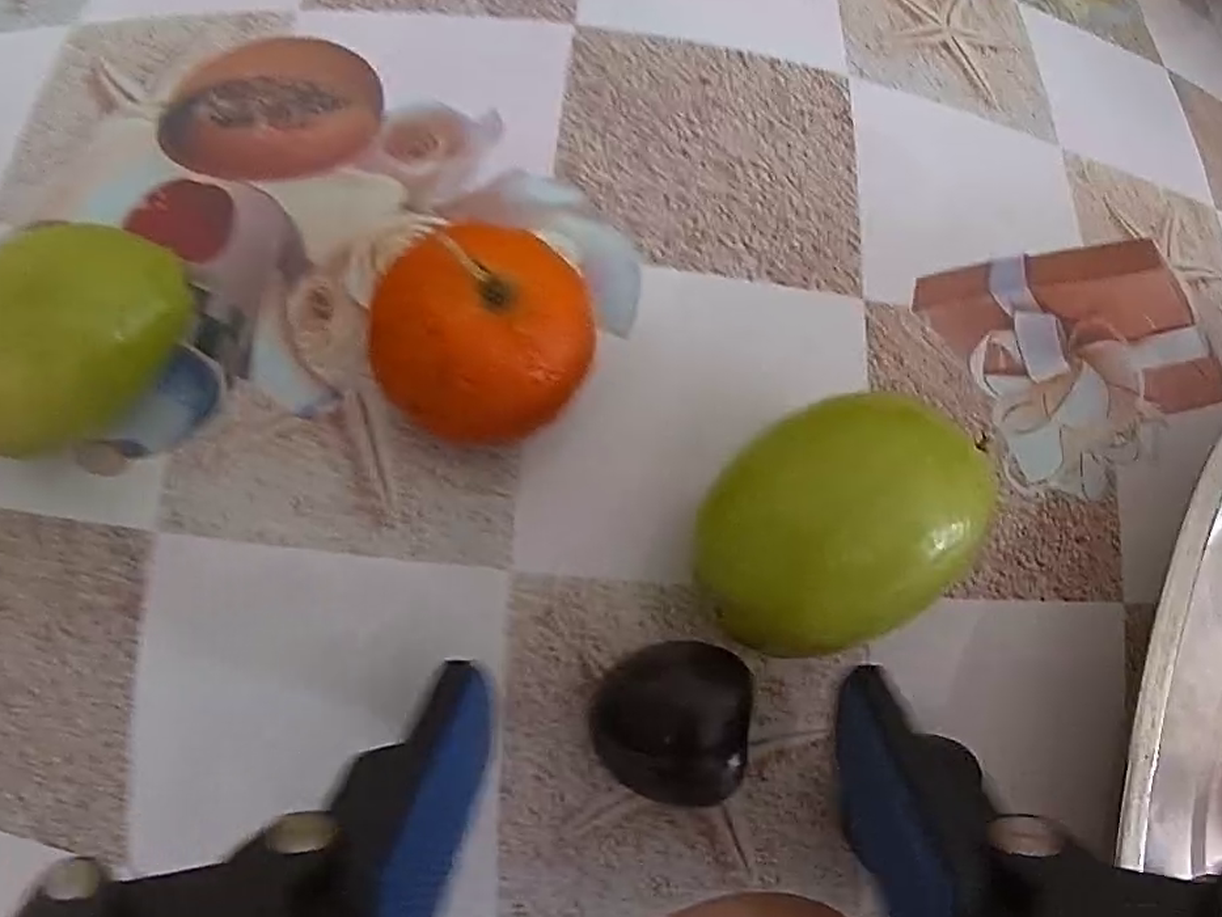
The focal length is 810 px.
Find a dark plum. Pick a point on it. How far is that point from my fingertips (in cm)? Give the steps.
Where the fingertips would meet: pixel (652, 674), depth: about 13.1 cm
Dark plum: pixel (675, 721), depth: about 11.6 cm
Forward = object depth - fingertip depth = 11.6 - 13.1 = -1.5 cm
Right of the fingertips: about 0.3 cm
Down from the fingertips: about 0.3 cm
Distance = sqrt(forward^2 + right^2 + down^2) = sqrt((-1.5)^2 + 0.3^2 + 0.3^2) = 1.6 cm
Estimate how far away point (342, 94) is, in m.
0.152
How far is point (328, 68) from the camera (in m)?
0.153
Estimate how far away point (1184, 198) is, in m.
0.199
